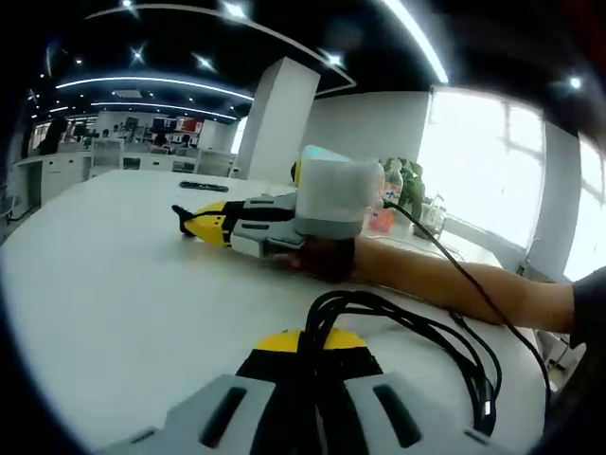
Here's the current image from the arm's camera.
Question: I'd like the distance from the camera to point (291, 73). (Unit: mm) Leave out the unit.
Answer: 2252

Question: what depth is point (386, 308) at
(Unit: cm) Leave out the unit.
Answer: 15.4

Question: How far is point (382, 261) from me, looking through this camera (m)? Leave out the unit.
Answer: 0.210

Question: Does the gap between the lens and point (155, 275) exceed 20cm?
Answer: No.

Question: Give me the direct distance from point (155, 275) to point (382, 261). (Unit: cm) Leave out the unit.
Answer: 22.4

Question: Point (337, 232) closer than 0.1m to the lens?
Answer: No.

